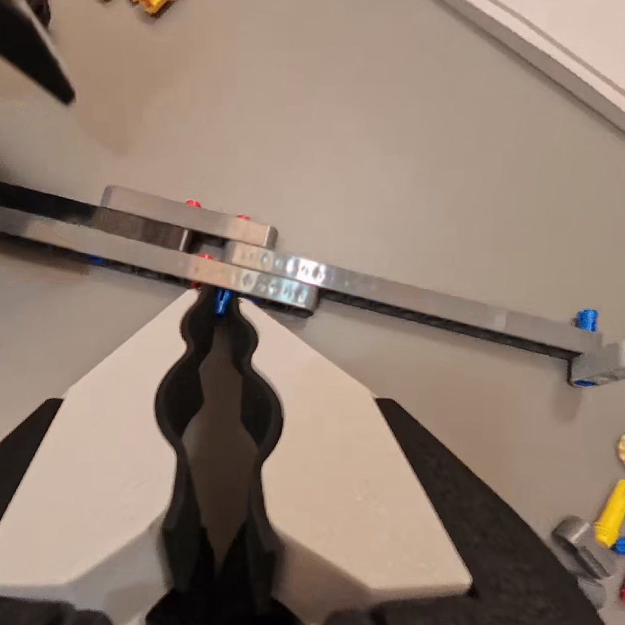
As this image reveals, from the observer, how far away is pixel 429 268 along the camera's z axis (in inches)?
6.85

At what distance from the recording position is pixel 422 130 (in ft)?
0.622

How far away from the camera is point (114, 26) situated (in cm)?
17.5

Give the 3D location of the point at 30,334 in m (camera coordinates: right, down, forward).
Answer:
(-0.083, 0.007, 0.136)

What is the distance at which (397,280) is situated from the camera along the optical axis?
17.0 cm

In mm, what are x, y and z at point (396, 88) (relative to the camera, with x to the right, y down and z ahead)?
(27, -77, 193)

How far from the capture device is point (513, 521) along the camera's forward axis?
7.6cm

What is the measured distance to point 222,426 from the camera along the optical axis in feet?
0.466

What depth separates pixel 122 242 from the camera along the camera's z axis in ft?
0.477

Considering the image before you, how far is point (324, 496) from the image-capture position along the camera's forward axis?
2.97 inches

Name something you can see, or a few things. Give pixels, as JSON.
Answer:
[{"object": "small blue pin", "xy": [221, 299]}]
